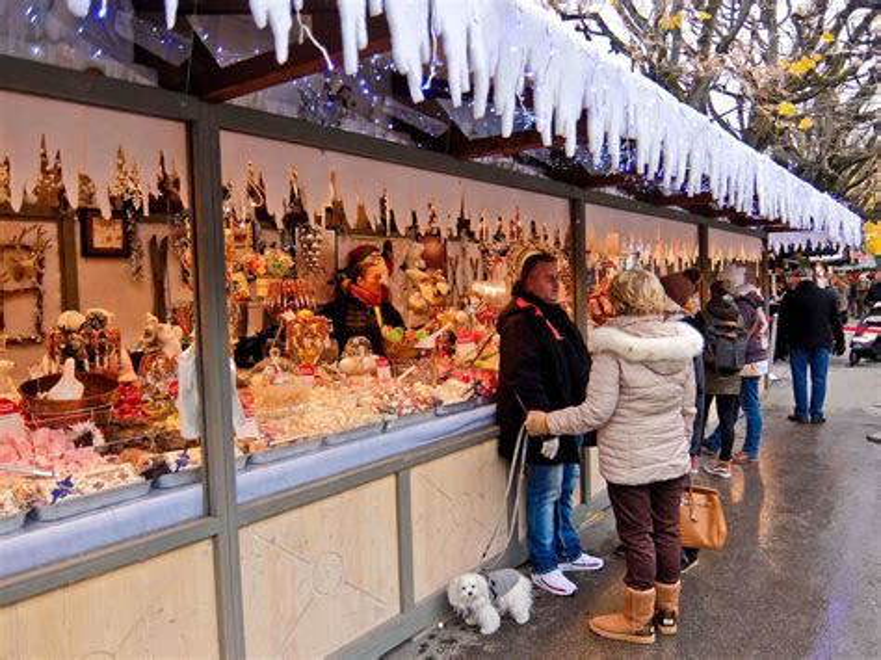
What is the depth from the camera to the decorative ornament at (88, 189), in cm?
424.2
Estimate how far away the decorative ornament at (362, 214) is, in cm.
609.4
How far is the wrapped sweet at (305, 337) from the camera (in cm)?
409.8
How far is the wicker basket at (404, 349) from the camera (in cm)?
471.9
